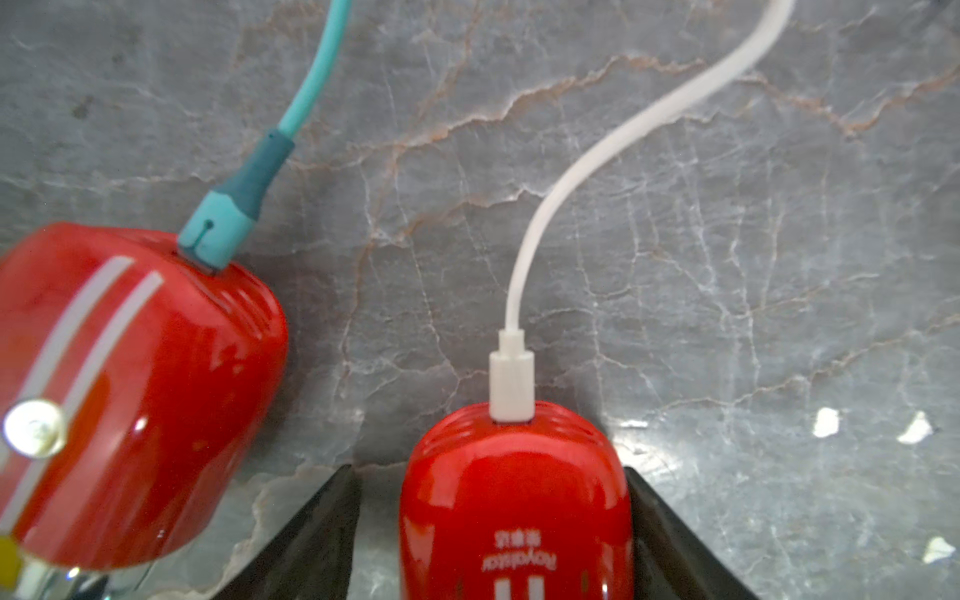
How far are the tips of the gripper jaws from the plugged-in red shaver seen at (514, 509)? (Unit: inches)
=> 1.3 inches
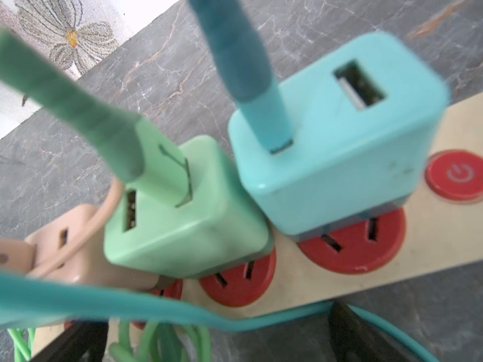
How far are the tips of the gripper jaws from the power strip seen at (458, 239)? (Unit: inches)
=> 4.0 inches
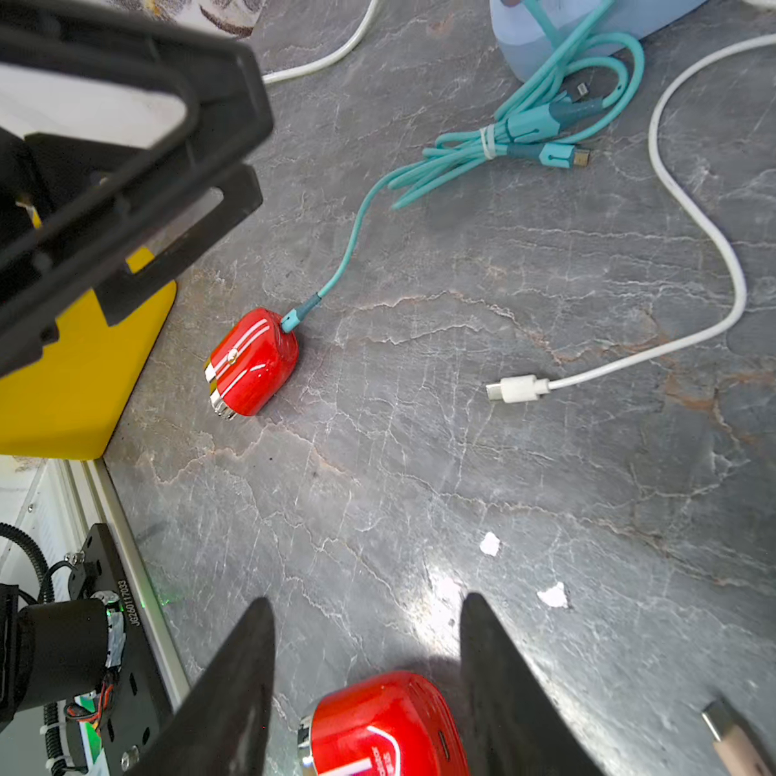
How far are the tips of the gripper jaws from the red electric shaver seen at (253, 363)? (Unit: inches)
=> 7.9 inches
